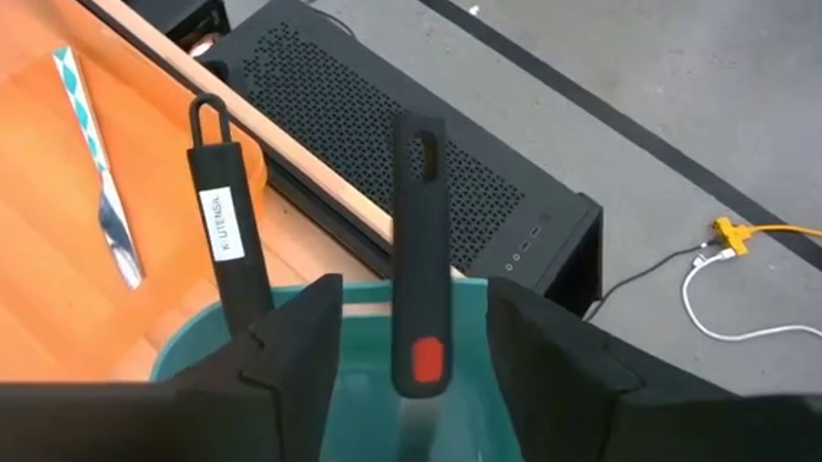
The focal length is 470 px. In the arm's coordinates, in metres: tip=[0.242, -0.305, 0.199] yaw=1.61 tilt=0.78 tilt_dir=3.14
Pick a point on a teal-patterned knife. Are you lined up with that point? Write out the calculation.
Teal-patterned knife: pixel (114, 225)
Where the gripper would land if lowered vertically: (383, 369)
Offset right in the picture ≈ -0.187 m
Offset up in the picture ≈ 0.099 m
Picture right, in the arm's axes = (cos(yaw), sin(yaw)) = (cos(1.61), sin(1.61)) = (-0.039, 0.999)
Picture up, in the arm's axes = (-sin(yaw), cos(yaw)) = (-0.999, -0.039)
Move = offset right × picture right + offset up × picture up = -0.187 × (-0.039, 0.999) + 0.099 × (-0.999, -0.039) = (-0.092, -0.191) m
Goal = tip + move = (0.242, -0.305) + (-0.092, -0.191) = (0.150, -0.496) m
Length of the move = √((-0.092)² + (-0.191)²) = 0.212 m
Lined up (within 0.02 m)? 0.212 ≥ 0.02, so no
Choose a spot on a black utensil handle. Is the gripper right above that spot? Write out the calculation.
Black utensil handle: pixel (216, 160)
Where the gripper would land if lowered vertically: (383, 369)
Offset right in the picture ≈ -0.069 m
Offset up in the picture ≈ 0.062 m
Picture right, in the arm's axes = (cos(yaw), sin(yaw)) = (cos(1.61), sin(1.61)) = (-0.039, 0.999)
Picture up, in the arm's axes = (-sin(yaw), cos(yaw)) = (-0.999, -0.039)
Move = offset right × picture right + offset up × picture up = -0.069 × (-0.039, 0.999) + 0.062 × (-0.999, -0.039) = (-0.059, -0.071) m
Goal = tip + move = (0.242, -0.305) + (-0.059, -0.071) = (0.183, -0.376) m
Length of the move = √((-0.059)² + (-0.071)²) = 0.092 m
Lined up (within 0.02 m)? 0.092 ≥ 0.02, so no
